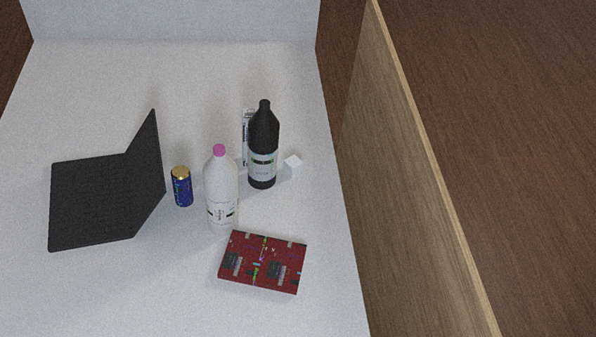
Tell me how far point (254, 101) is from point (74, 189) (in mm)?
671

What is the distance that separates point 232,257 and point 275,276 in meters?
0.127

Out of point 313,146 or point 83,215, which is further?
point 313,146

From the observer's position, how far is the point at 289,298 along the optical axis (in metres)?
1.296

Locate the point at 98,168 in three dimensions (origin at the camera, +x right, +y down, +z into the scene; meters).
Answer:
(-0.604, -0.001, 1.518)

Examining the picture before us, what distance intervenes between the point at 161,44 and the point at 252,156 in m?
0.818

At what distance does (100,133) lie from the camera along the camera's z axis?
1.633 m

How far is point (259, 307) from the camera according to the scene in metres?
1.274

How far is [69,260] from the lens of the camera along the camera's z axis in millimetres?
1319

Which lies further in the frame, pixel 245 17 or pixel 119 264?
pixel 245 17

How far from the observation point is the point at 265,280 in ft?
4.272

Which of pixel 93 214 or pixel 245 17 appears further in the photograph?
pixel 245 17

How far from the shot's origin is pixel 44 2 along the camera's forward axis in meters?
1.840

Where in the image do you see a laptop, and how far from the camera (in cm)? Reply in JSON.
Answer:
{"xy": [106, 193], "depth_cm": 145.7}

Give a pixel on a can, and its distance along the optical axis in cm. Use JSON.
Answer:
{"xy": [182, 185], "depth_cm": 138.4}

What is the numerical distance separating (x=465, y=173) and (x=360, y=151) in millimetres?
962

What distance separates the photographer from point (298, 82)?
188.6 cm

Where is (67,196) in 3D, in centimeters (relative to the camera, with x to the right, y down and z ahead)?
(-66.1, 8.0, 144.1)

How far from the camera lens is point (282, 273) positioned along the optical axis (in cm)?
131.9

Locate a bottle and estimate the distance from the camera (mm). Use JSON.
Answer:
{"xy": [263, 147], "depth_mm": 1389}

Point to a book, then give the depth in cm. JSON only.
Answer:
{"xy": [263, 262], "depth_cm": 133.7}
